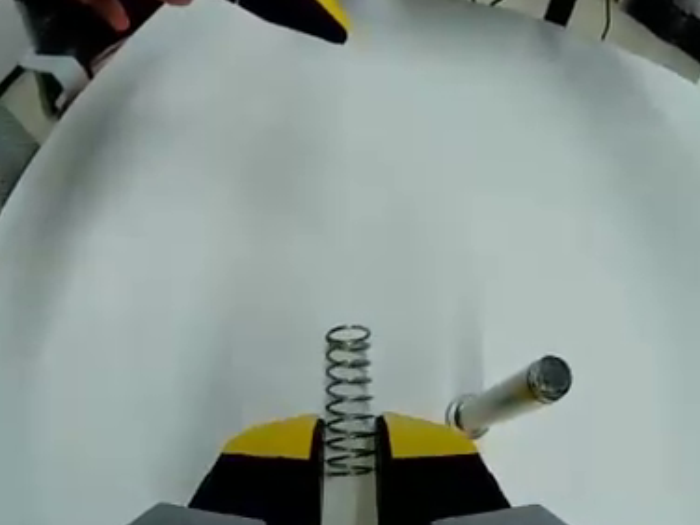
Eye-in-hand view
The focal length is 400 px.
Do you have the short metal pin in sight? Reply YES or NO. YES
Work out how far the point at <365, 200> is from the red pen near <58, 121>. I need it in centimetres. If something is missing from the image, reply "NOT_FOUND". NOT_FOUND
For this photo, is the point at <427, 2> or the point at <622, 334> closer to the camera? the point at <622, 334>
